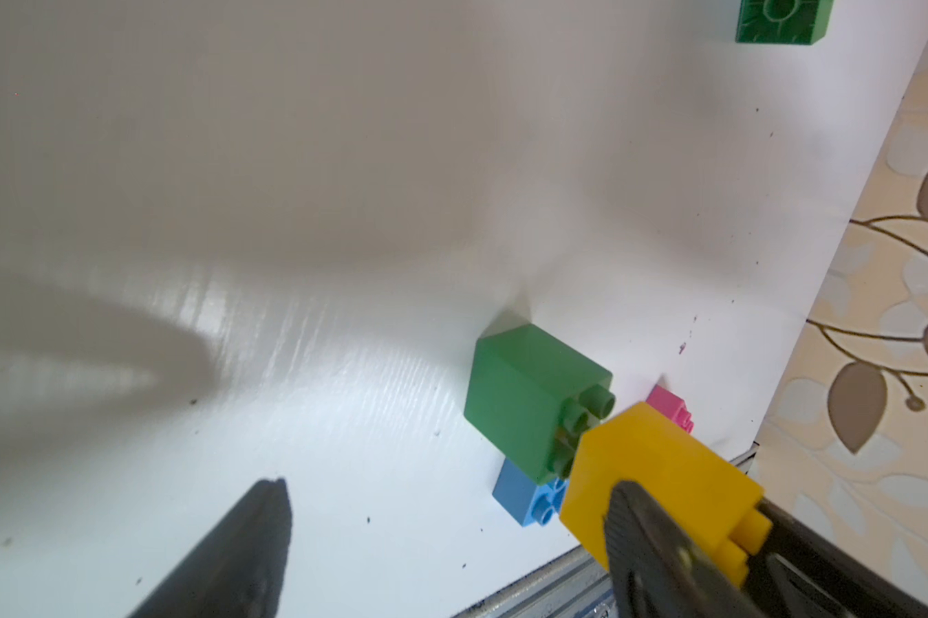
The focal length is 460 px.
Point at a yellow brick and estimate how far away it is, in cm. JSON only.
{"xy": [640, 449], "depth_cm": 13.4}
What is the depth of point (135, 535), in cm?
10.6
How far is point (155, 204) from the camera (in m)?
0.088
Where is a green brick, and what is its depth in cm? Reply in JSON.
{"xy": [540, 392], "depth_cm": 14.5}
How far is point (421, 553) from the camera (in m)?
0.182
